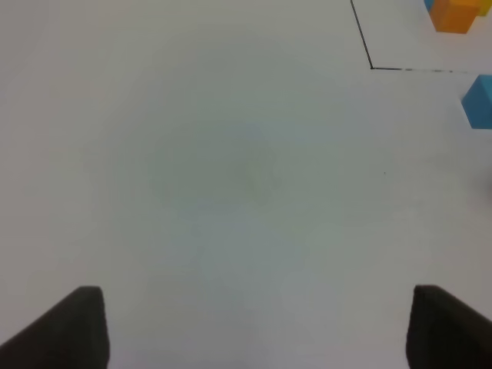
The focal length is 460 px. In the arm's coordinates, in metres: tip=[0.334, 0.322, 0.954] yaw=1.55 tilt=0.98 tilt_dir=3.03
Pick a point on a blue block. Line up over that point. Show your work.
Blue block: pixel (477, 100)
Where the gripper would land: below the image
Offset right in the image ≈ 0.258 m
Offset up in the image ≈ 0.288 m
Image right, in the arm's axes = (cos(yaw), sin(yaw)) = (cos(1.55), sin(1.55)) = (0.021, 1.000)
Image up, in the arm's axes = (-sin(yaw), cos(yaw)) = (-1.000, 0.021)
Move = offset right × image right + offset up × image up = 0.258 × (0.021, 1.000) + 0.288 × (-1.000, 0.021) = (-0.283, 0.264) m
New position = tip + move = (0.334, 0.322) + (-0.283, 0.264) = (0.051, 0.586) m
Distance to move = √((-0.283)² + 0.264²) = 0.387 m
Already lined up (within 0.02 m)? 0.387 ≥ 0.02, so no
